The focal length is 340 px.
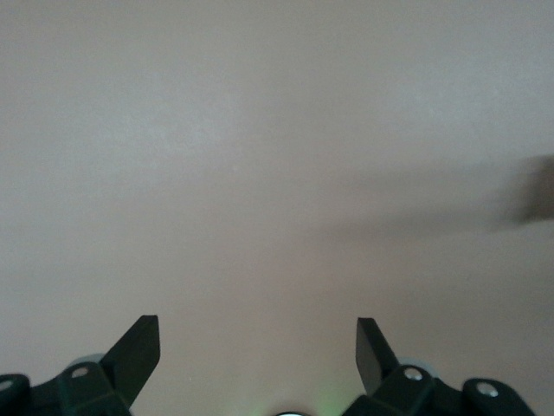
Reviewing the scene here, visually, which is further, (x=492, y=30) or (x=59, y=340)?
(x=59, y=340)

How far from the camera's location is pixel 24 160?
0.60 meters

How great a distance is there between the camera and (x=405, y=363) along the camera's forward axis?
0.65 m

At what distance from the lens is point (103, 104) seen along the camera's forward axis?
58.1 cm

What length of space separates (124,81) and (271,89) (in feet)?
0.83

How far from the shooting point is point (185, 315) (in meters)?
0.65

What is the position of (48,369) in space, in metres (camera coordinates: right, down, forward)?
(-0.466, 0.319, 0.672)

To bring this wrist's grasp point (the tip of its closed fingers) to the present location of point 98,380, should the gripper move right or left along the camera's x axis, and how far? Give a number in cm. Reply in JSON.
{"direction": "left", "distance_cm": 4.8}

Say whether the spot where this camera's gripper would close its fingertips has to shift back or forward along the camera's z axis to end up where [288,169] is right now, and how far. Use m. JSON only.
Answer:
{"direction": "forward", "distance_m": 0.430}

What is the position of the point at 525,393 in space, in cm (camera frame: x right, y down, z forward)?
(48.5, 35.9, 65.8)

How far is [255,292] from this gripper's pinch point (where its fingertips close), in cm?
48.0

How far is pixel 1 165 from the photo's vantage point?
1.982 feet

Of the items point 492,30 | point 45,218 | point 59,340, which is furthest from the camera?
point 59,340

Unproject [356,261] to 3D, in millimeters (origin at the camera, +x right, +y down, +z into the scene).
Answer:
(141, 92, 620)

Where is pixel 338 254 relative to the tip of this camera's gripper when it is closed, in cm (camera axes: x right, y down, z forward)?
(11.9, 1.6, 45.4)

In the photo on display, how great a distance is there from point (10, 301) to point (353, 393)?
699mm

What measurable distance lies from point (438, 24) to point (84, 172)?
66.2cm

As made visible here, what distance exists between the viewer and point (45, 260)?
24.91 inches

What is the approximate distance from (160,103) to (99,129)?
4.69 inches

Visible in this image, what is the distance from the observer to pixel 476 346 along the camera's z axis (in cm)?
64.3

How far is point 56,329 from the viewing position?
65.7 centimetres

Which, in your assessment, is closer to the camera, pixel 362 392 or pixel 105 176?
pixel 105 176

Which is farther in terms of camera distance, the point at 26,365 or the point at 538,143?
the point at 26,365

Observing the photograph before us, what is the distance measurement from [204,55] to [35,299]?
56.3 cm

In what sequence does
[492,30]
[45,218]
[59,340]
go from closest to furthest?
[492,30] < [45,218] < [59,340]

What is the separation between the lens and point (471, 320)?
2.082 ft

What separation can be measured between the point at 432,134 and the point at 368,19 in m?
0.22
